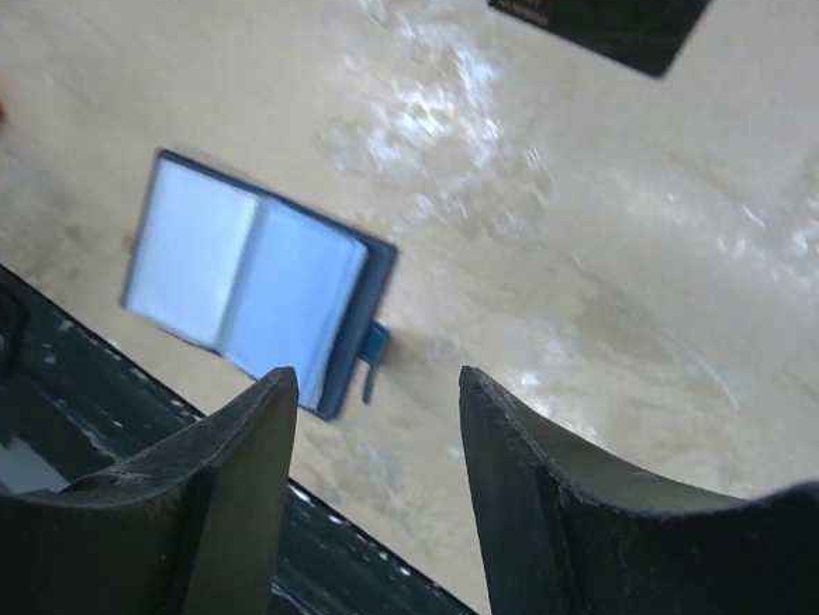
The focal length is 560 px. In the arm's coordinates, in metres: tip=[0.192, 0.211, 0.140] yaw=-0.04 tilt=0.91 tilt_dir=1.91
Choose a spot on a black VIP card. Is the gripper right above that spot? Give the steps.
Black VIP card: pixel (632, 16)
Going straight down, the gripper lands at: (490, 338)
Offset right in the image: about 0.060 m
Offset up in the image: about 0.136 m
Image right, in the arm's axes = (cos(yaw), sin(yaw)) = (cos(-0.04), sin(-0.04)) = (0.999, -0.040)
Image up, in the arm's axes = (-sin(yaw), cos(yaw)) = (0.040, 0.999)
Move = offset right * image right + offset up * image up = 0.060 * (0.999, -0.040) + 0.136 * (0.040, 0.999) = (0.065, 0.133) m
New position = tip + move = (0.192, 0.211) + (0.065, 0.133) = (0.257, 0.344) m
Distance to move = sqrt(0.065^2 + 0.133^2) = 0.148 m
Lined up (within 0.02 m)? 0.148 >= 0.02, so no
